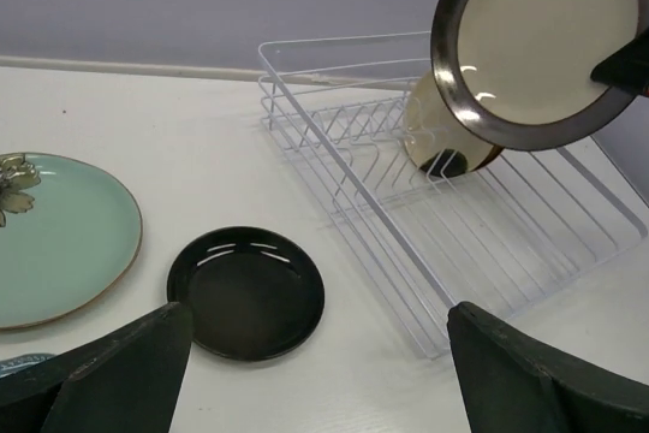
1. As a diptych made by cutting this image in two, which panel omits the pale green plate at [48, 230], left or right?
right
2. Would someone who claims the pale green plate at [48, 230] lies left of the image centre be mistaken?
no
